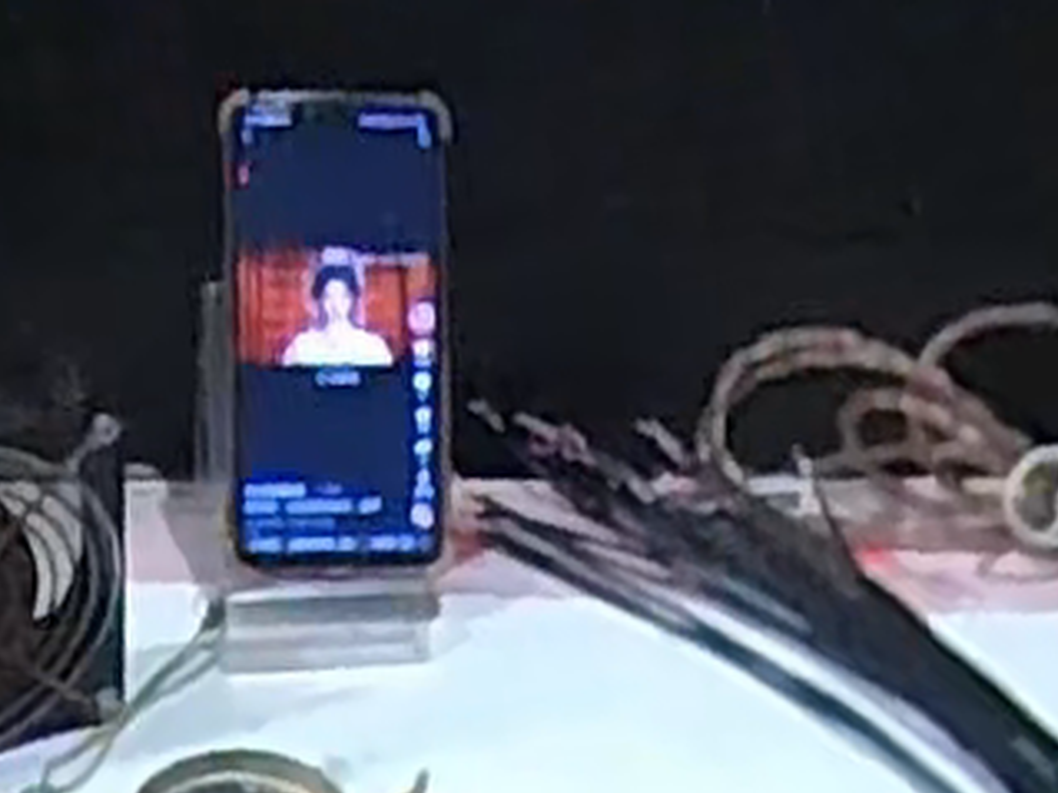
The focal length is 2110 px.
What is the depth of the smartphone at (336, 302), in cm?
73.4
